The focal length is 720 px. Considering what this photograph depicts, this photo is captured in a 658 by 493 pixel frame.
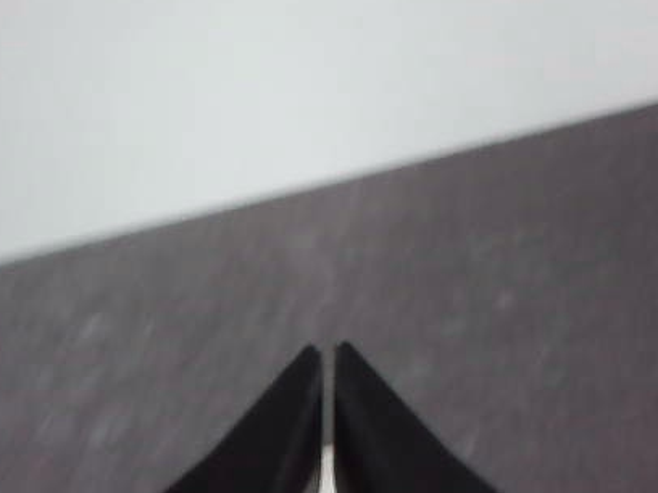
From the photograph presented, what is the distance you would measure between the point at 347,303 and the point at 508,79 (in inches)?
11.51

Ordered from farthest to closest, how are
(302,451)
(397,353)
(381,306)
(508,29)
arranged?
(508,29)
(381,306)
(397,353)
(302,451)

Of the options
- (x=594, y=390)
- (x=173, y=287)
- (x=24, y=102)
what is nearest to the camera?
(x=594, y=390)

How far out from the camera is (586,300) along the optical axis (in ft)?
1.69

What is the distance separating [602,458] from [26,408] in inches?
18.84

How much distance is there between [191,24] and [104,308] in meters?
0.30

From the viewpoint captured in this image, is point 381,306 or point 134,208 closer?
point 381,306

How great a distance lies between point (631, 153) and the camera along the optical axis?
25.73 inches

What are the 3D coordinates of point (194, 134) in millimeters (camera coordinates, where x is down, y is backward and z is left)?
(-123, -787, 147)

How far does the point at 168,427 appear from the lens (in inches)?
22.02

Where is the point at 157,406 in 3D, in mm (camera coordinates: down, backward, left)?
(127, -587, 136)

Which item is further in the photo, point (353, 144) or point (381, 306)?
point (353, 144)

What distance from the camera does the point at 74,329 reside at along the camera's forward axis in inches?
29.07

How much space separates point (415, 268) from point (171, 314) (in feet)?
0.78

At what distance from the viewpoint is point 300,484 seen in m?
0.10

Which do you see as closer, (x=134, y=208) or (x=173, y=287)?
(x=173, y=287)

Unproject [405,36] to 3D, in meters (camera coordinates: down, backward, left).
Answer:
(-0.209, -0.710, -0.076)

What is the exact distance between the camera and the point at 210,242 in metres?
0.80

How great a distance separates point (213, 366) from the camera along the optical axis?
0.60 metres

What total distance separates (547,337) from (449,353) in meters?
0.07

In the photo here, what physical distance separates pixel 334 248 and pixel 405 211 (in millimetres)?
79

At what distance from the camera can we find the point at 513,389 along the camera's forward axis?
47.1 cm

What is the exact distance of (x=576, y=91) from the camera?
28.33 inches
